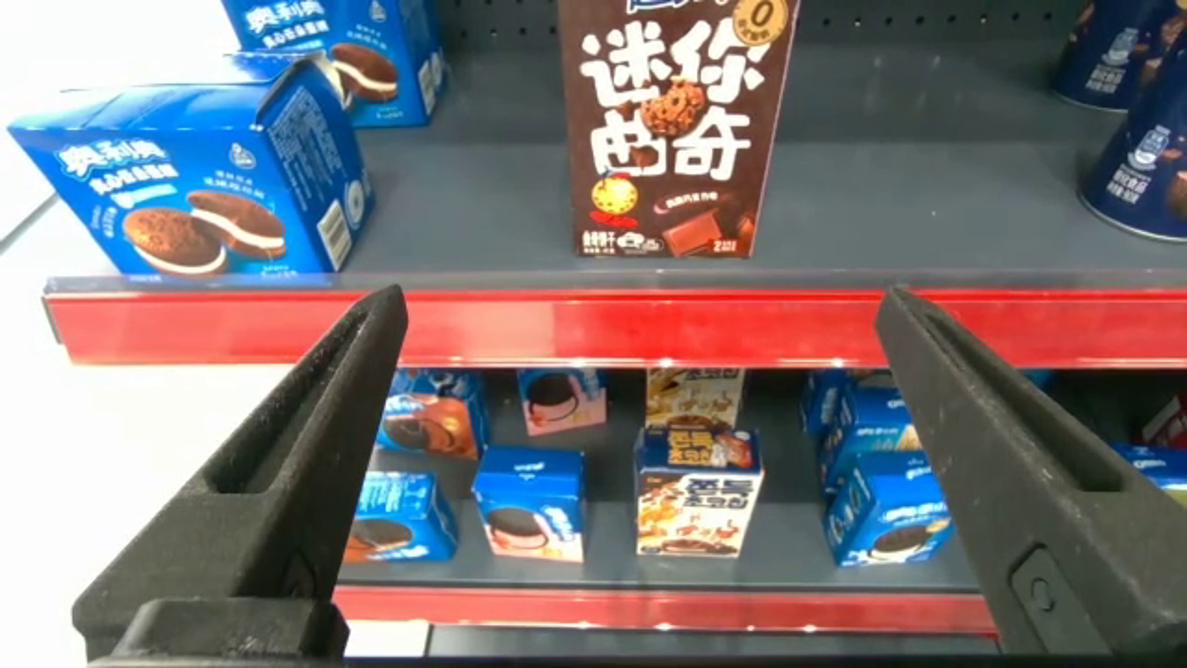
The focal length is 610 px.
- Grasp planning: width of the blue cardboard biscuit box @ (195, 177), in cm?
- approximately 8.6 cm
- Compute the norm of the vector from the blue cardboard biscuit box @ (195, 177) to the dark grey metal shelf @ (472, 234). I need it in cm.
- approximately 12.7 cm
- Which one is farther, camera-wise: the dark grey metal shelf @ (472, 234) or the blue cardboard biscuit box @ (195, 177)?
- the dark grey metal shelf
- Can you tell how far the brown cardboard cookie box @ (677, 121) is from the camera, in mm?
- approximately 258 mm
